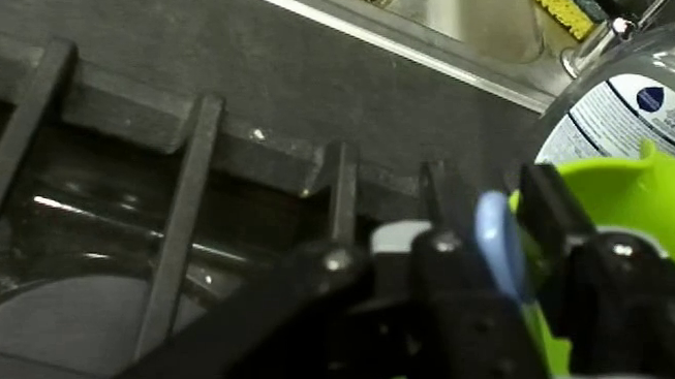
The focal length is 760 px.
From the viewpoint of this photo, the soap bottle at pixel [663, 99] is 15.8 inches away.
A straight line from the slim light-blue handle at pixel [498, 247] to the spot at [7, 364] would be 5.6 inches long.
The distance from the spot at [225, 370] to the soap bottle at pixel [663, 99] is 14.4 inches.
